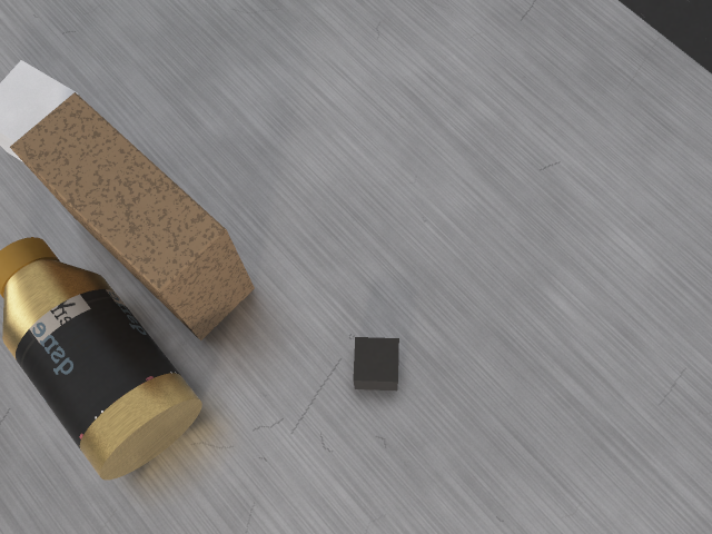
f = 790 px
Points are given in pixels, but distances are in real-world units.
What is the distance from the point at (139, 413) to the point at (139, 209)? 0.083 metres.
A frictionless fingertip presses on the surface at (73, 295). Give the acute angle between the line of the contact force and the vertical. 30 degrees.
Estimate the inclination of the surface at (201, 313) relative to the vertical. 0 degrees.
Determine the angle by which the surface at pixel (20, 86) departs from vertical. 90 degrees.
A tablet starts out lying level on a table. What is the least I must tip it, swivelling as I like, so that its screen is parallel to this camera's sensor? 20 degrees.
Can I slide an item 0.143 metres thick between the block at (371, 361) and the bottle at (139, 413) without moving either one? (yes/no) No.
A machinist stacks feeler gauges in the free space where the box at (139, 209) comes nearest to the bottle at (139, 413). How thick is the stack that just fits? 0.011 metres.
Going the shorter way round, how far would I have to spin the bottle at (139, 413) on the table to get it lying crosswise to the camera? 49 degrees.
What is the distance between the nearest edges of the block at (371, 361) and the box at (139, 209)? 0.059 metres.
